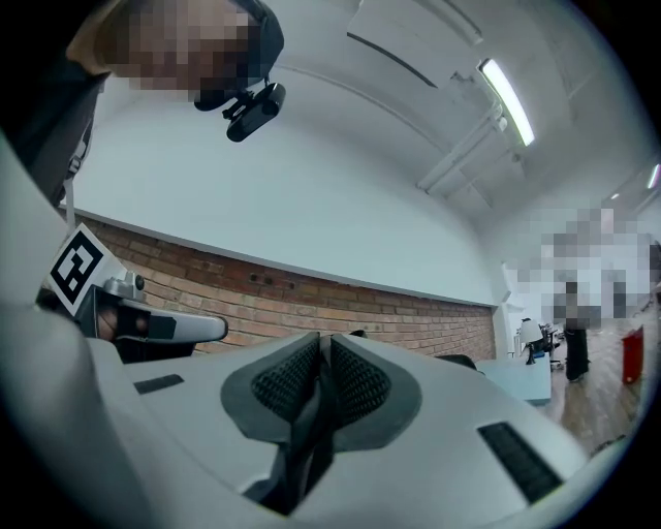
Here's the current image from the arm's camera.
| the spot at (438, 221) range from camera | 150.5 centimetres. |
| depth at the spot at (380, 272) | 87.3 centimetres. |
| closer to camera (the spot at (229, 283) vs the spot at (437, 317)) | The spot at (229, 283). |
| nearer item, the spot at (211, 286) vs the spot at (401, 305) | The spot at (211, 286). |
| the spot at (444, 198) depth | 195.9 centimetres. |
